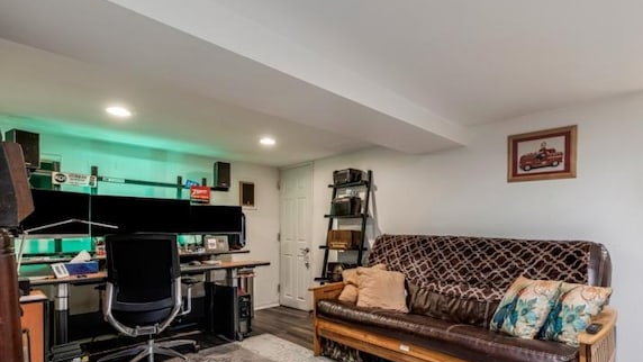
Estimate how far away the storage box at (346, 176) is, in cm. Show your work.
Edge pixels: (332, 178), (364, 173)
Physical span ~ 39.2 cm
Span in pixels = sqrt((364 - 332)**2 + (178 - 173)**2) = 32 px
Focal length ~ 350 px
Distance = focal length * physical span / span in pixels = 350 * 39.2 / 32 = 428.8 cm
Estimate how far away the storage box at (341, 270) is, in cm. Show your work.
Edge pixels: (326, 272), (356, 272)
Physical span ~ 35.1 cm
Span in pixels = 356 - 326 = 30 px
Distance = focal length * physical span / span in pixels = 350 * 35.1 / 30 = 409.5 cm
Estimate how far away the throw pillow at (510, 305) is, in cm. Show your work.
Edge pixels: (524, 276), (491, 330)
Physical span ~ 43.6 cm
Span in pixels = sqrt((524 - 491)**2 + (330 - 276)**2) = 63 px
Distance = focal length * physical span / span in pixels = 350 * 43.6 / 63 = 242.2 cm
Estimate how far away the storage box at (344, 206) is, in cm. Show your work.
Edge pixels: (330, 206), (361, 205)
Physical span ~ 36.8 cm
Span in pixels = sqrt((361 - 330)**2 + (206 - 205)**2) = 31 px
Distance = focal length * physical span / span in pixels = 350 * 36.8 / 31 = 415.5 cm
